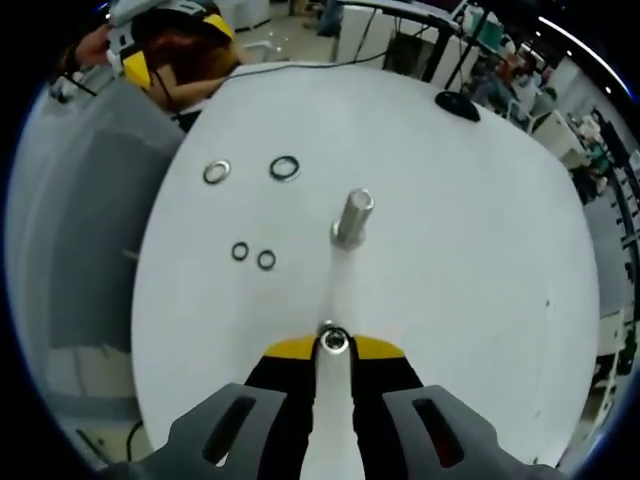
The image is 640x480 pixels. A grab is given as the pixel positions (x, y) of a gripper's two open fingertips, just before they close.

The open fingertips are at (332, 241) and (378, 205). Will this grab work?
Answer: Yes

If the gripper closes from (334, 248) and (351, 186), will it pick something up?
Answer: Yes

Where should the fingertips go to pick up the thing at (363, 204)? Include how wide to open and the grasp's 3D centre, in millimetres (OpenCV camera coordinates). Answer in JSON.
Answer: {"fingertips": [[329, 208], [377, 231]], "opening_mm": 42, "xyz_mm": [21, -20, 168]}

